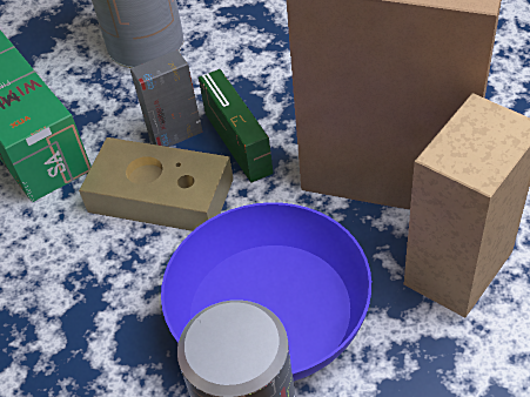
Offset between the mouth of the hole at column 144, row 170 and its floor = 9 mm
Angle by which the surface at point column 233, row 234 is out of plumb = 24°
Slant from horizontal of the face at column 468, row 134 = 0°
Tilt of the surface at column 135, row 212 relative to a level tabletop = 90°
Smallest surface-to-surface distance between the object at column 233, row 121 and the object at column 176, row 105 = 10 mm
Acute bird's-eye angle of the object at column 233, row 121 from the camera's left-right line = 64°
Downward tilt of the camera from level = 50°
